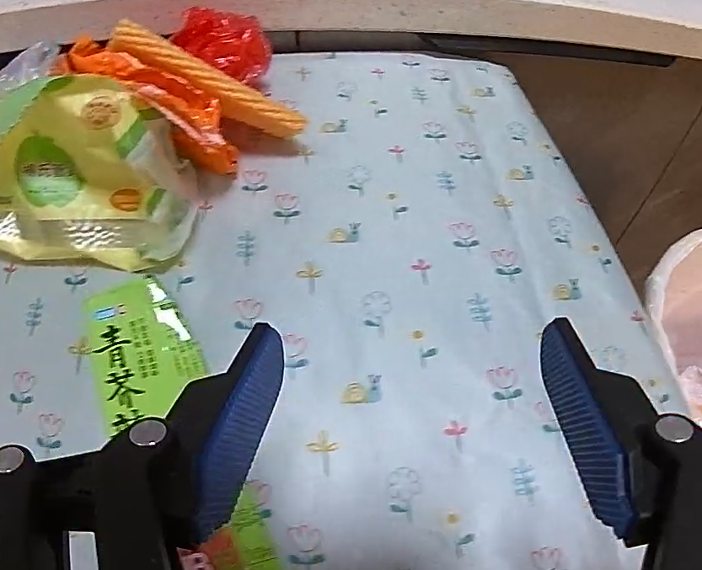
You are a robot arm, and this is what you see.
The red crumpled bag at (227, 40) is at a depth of twelve inches.
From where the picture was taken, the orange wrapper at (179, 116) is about ten inches away.
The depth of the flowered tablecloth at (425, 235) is twelve inches.
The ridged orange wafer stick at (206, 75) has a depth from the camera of eleven inches.
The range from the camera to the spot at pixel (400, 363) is ten inches.
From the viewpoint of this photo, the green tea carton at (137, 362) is nine inches away.
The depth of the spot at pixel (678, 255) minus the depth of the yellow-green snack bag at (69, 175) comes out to three inches.
